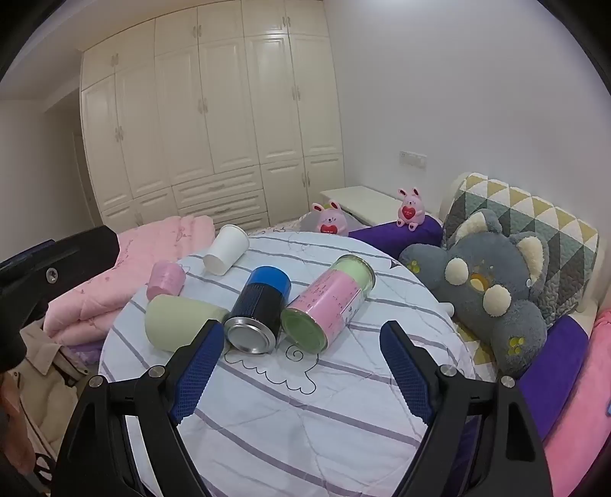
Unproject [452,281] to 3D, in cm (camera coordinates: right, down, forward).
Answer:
(48.9, 6.4, 64.7)

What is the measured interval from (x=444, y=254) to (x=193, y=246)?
3.715 ft

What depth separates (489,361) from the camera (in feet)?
1.58

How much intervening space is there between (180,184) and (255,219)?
74.5 centimetres

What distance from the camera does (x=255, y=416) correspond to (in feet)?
0.64

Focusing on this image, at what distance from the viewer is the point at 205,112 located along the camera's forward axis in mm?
1521

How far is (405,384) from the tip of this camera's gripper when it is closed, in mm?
65

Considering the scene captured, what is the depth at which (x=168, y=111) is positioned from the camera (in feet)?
4.60

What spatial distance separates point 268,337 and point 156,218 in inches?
79.40

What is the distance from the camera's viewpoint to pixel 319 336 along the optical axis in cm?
23.8

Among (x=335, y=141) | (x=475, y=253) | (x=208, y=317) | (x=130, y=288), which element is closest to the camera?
(x=208, y=317)

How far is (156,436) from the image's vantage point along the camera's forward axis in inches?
1.68

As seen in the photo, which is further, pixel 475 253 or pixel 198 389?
pixel 475 253

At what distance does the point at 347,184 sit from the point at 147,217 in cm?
186.6

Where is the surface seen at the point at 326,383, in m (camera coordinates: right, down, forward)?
(0.027, 0.128, 0.225)

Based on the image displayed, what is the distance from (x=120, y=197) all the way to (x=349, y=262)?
2160 mm

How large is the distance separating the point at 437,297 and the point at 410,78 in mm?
1206

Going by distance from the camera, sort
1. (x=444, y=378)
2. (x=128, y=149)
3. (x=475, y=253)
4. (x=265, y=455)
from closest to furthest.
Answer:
1. (x=444, y=378)
2. (x=265, y=455)
3. (x=475, y=253)
4. (x=128, y=149)

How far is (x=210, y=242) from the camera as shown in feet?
3.98

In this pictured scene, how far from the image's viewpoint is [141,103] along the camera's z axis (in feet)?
4.17

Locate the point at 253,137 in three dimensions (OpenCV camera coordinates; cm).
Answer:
(-39.5, -103.3, 174.8)

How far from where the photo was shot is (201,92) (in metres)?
1.42

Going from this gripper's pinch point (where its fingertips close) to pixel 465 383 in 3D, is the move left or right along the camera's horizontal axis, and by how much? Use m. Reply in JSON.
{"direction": "right", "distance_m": 0.057}

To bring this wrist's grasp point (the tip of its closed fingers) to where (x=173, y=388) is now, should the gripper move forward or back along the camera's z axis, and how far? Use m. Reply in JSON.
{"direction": "back", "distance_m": 0.066}

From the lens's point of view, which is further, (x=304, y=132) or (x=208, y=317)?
(x=304, y=132)

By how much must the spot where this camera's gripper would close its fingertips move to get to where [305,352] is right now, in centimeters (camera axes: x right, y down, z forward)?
(0.4, 7.1, 13.8)

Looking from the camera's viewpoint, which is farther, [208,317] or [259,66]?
[259,66]
